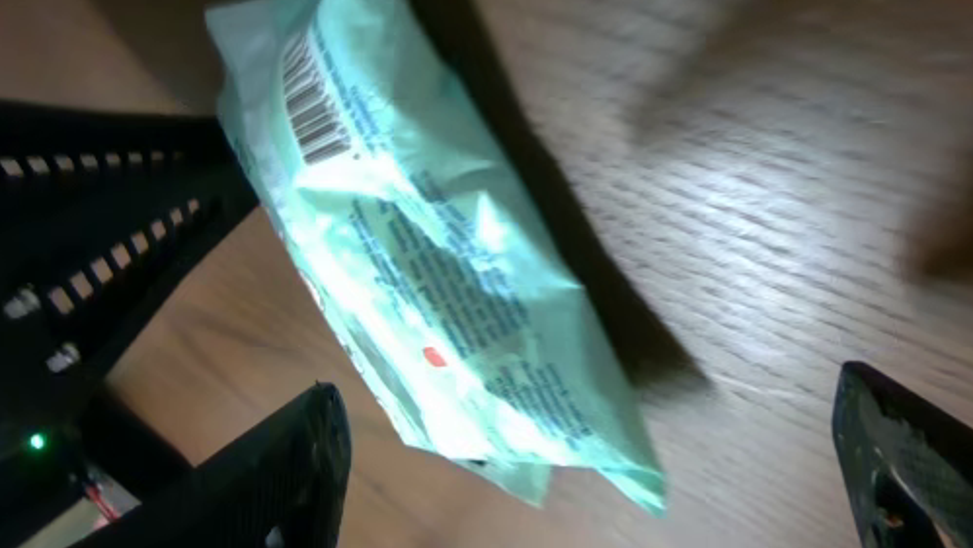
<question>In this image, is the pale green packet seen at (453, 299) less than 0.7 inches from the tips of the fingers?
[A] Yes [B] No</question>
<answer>[B] No</answer>
